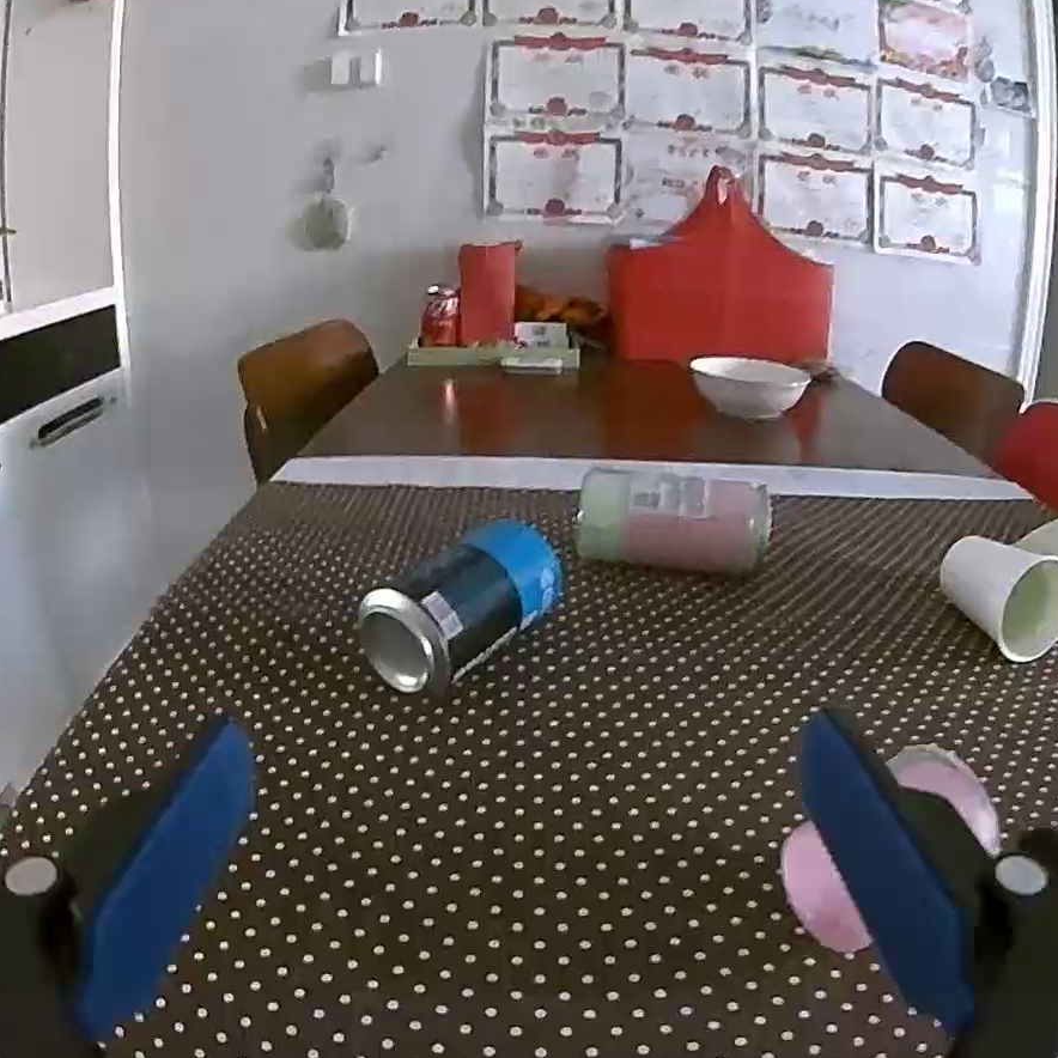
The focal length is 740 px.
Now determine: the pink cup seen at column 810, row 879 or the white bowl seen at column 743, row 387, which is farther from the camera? The white bowl
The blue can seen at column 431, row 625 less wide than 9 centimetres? Yep
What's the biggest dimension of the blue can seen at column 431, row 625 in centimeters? 12.7 centimetres
